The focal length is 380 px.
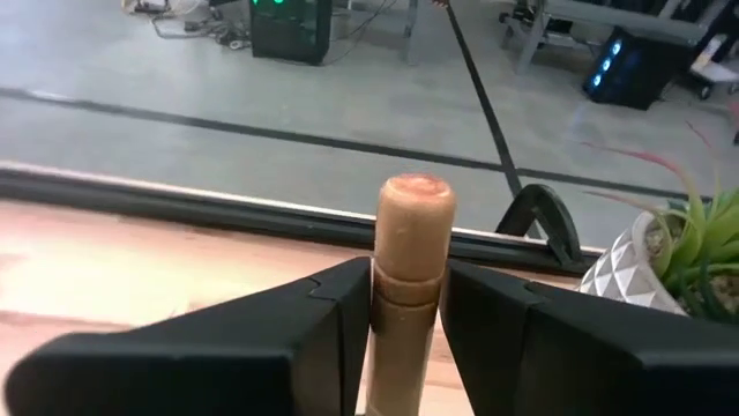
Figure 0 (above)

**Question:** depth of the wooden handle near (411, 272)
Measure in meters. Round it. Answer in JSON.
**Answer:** {"result_m": 0.1}

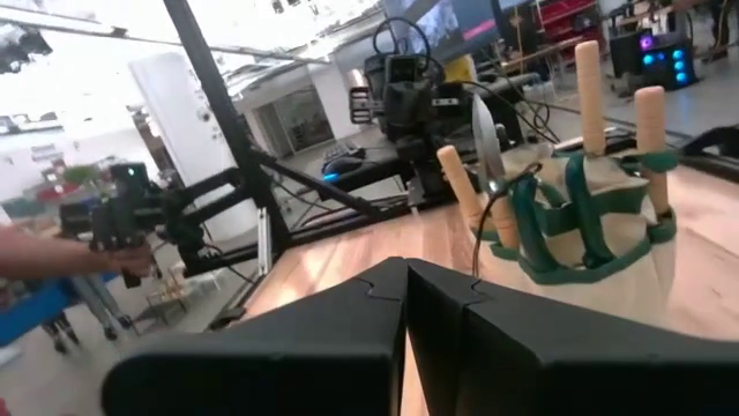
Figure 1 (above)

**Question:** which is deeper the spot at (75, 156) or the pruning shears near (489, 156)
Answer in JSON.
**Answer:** {"result": "spot at (75, 156)"}

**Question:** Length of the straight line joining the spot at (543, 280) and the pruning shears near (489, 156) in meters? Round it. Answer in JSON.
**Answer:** {"result_m": 0.1}

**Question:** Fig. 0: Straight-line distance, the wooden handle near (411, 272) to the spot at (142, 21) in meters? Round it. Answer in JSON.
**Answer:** {"result_m": 3.2}

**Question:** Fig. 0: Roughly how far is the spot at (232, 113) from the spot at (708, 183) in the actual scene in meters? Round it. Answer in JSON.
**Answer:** {"result_m": 2.8}

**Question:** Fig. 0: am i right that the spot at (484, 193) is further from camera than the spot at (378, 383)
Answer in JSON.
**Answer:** {"result": true}

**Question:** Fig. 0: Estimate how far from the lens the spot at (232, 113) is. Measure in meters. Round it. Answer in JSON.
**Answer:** {"result_m": 2.0}

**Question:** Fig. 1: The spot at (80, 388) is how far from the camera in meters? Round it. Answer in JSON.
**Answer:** {"result_m": 2.3}

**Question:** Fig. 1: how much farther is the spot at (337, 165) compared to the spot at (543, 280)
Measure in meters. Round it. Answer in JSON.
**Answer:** {"result_m": 0.9}

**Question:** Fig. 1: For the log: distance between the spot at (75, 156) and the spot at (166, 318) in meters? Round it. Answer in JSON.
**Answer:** {"result_m": 1.9}

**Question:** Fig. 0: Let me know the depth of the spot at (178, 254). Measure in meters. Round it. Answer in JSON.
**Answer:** {"result_m": 0.3}

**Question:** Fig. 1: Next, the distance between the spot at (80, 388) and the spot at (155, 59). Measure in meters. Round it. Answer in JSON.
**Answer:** {"result_m": 2.9}

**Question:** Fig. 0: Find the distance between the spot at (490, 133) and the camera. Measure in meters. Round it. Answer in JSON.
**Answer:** {"result_m": 2.2}

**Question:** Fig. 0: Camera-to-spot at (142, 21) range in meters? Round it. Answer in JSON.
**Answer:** {"result_m": 2.6}

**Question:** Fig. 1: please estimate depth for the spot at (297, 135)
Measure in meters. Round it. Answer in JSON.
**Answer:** {"result_m": 4.8}

